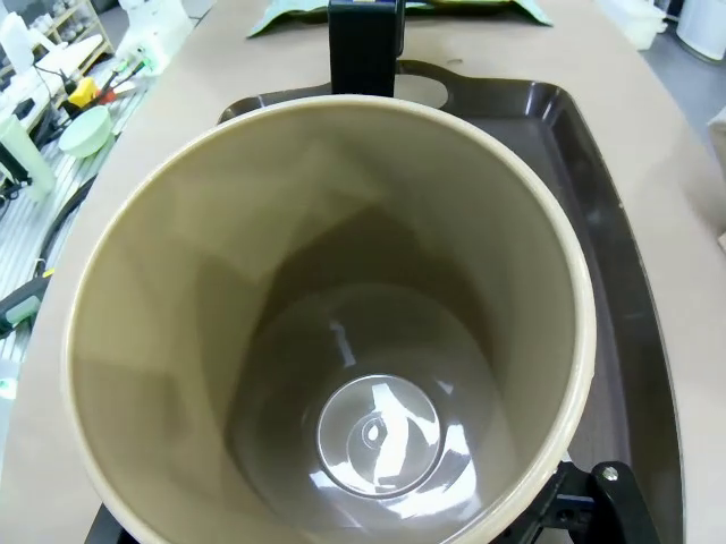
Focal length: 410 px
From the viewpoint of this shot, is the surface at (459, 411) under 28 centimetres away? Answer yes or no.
Yes.

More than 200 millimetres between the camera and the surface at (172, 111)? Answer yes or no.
Yes.

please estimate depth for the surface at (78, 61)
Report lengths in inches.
30.2 inches.

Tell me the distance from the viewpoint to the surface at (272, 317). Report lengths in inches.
5.7 inches.

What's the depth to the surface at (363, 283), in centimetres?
15.2 centimetres.

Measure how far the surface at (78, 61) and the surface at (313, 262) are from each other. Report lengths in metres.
1.115 metres.

